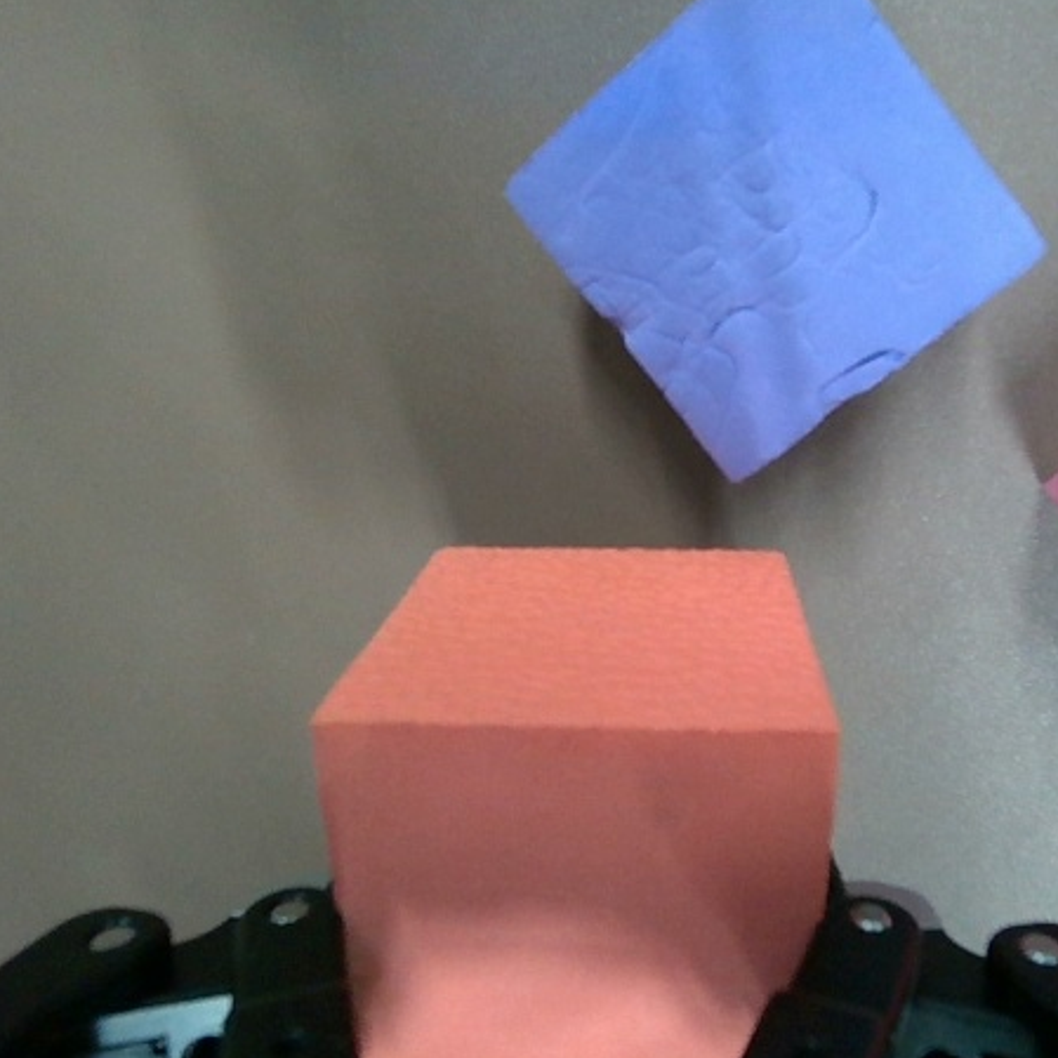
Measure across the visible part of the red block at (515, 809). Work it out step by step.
Real size ≈ 5.7 cm
Opposite edges: (323, 809), (830, 809)
Size in the image = 830 − 323 = 507 px
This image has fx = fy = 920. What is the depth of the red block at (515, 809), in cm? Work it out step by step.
Depth = focal length × real size / size in the image = 920 × 5.7 / 507 = 10.3 cm
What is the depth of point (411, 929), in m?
0.107
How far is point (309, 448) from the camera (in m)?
0.226
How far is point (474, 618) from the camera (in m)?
0.125
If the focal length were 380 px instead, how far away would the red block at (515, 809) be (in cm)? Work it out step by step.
Depth = focal length × real size / size in the image = 380 × 5.7 / 507 = 4.3 cm
